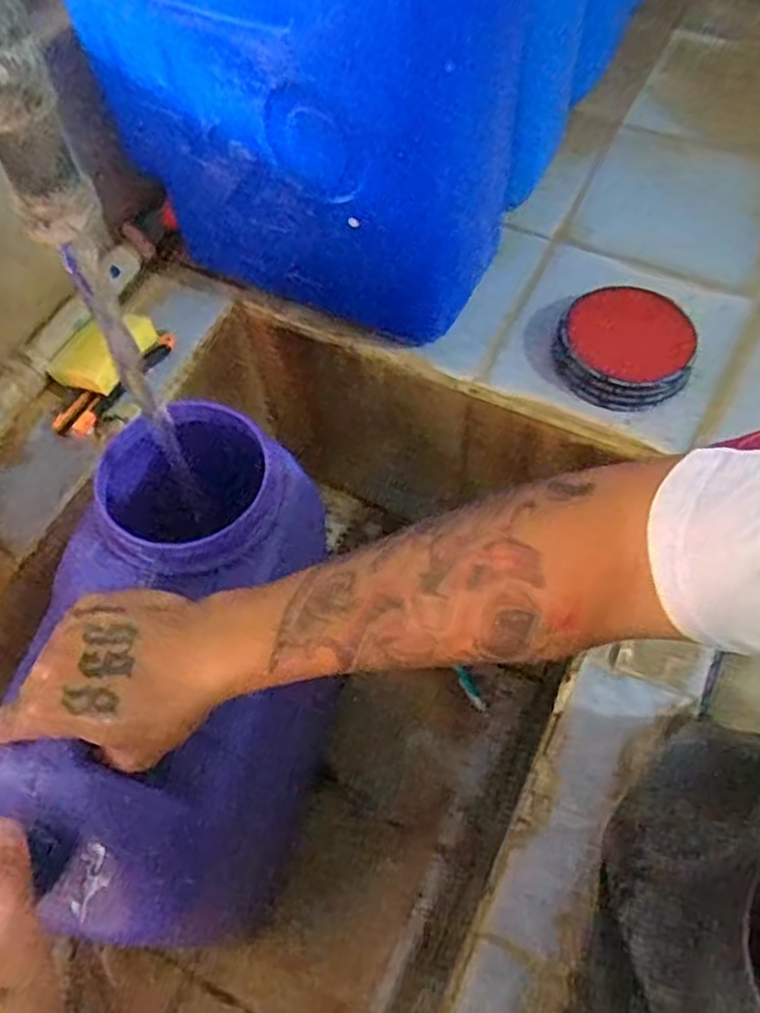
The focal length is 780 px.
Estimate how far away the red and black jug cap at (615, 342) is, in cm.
69.6
